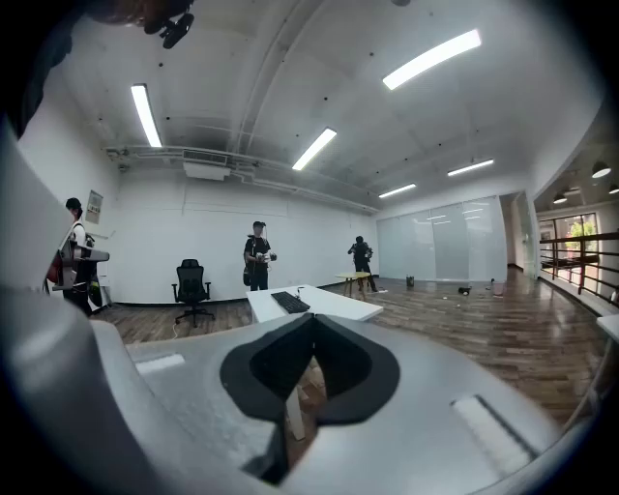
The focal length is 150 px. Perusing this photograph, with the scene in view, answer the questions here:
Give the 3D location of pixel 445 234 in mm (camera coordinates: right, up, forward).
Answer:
(3995, 371, 3655)

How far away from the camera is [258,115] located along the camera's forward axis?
1863 millimetres

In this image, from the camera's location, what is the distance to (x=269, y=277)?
11.437 feet

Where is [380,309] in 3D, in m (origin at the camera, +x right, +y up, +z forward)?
(0.335, -0.326, 0.687)

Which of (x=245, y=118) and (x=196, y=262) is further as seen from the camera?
(x=196, y=262)

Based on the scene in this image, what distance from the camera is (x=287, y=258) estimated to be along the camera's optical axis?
12.505ft

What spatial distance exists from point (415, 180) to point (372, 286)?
4.056m

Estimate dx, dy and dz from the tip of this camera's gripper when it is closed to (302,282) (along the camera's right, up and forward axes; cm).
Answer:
(-35.6, -95.7, 389.7)

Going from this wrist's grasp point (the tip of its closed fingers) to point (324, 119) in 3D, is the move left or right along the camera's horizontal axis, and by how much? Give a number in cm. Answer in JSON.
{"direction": "right", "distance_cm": 18.2}

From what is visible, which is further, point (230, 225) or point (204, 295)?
point (230, 225)

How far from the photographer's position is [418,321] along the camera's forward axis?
173.3cm

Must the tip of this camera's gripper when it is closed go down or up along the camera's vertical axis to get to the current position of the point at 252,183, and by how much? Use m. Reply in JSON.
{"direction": "up", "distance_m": 1.462}

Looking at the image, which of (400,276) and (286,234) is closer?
(286,234)

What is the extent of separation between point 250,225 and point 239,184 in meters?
1.074

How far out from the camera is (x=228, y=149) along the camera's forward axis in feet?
8.008

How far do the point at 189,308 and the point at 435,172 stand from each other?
7575mm

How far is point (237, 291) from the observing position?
3.009 m

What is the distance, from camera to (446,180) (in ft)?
11.529

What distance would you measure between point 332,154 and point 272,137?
1.613 meters

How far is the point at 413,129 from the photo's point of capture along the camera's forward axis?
7.972 ft

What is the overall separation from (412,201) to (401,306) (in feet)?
12.875

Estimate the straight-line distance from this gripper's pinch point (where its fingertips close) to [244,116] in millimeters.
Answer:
2972

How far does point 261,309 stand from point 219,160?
286.2 cm

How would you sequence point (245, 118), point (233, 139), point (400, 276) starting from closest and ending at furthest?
point (245, 118) < point (233, 139) < point (400, 276)

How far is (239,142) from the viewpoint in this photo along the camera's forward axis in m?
2.206

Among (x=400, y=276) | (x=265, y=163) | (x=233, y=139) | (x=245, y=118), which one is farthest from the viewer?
(x=400, y=276)

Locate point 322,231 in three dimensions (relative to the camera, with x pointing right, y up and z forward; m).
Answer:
(0.225, 0.464, 4.528)
